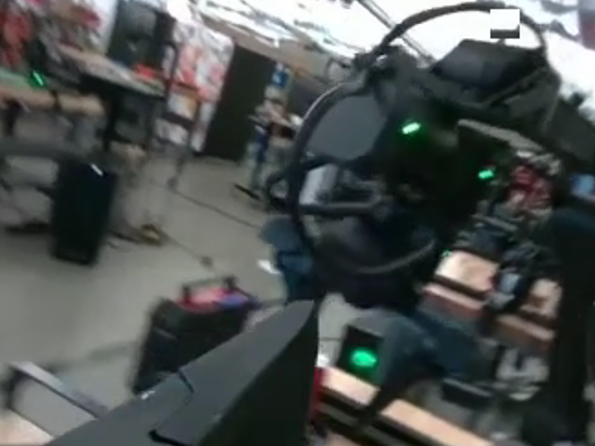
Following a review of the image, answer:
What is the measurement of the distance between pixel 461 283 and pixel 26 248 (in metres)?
2.680

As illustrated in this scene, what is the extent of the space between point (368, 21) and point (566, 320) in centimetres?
518.4

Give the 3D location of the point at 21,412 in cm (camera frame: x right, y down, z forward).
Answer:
(-17.2, 12.1, 41.3)

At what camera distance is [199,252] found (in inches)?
177.88

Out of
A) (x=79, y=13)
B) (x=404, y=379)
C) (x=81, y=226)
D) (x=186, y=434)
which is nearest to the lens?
(x=186, y=434)

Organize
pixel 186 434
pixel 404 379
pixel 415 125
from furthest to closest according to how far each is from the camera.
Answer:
pixel 404 379, pixel 415 125, pixel 186 434

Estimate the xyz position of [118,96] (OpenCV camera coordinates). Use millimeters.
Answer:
(-1196, -870, 4364)

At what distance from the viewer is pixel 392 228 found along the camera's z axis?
0.373 meters

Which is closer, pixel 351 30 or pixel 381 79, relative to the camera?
pixel 381 79

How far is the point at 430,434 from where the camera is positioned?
819 millimetres

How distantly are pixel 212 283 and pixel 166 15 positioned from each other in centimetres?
282.9

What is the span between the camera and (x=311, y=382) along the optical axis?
3.94 inches

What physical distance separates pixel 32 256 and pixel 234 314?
1560 mm

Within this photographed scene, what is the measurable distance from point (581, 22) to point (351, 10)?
201.4 cm

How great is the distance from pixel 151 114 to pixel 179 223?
36.32 inches

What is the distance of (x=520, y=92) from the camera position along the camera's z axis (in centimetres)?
36.0

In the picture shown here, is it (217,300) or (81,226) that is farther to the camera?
(81,226)

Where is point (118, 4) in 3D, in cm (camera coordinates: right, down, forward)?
(-128.5, -161.1, 467.9)

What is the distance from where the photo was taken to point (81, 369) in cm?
253.4

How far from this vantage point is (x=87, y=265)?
3.694 metres

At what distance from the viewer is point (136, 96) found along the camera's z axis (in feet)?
14.610

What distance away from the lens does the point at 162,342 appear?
231.2 centimetres

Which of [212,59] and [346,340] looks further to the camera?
[212,59]
